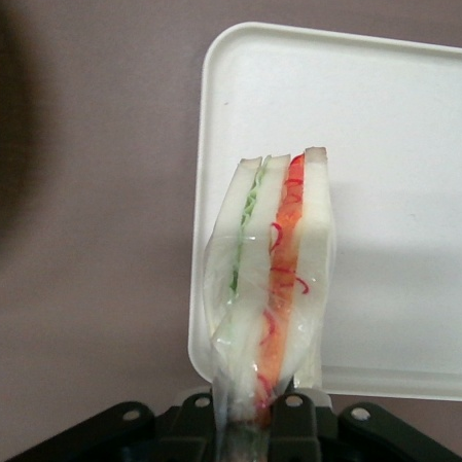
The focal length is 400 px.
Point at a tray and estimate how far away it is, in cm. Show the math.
Position in the image: (452, 228)
Opposite edges: (400, 396), (420, 44)
Apparent size = √((420 − 400)² + (396 − 44)²) = 353 px
Actual size ≈ 26.9 cm
Depth = focal length × actual size / apparent size = 400 × 26.9 / 353 = 30.5 cm
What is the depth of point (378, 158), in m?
0.29
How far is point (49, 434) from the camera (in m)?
0.33
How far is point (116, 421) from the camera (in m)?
0.10
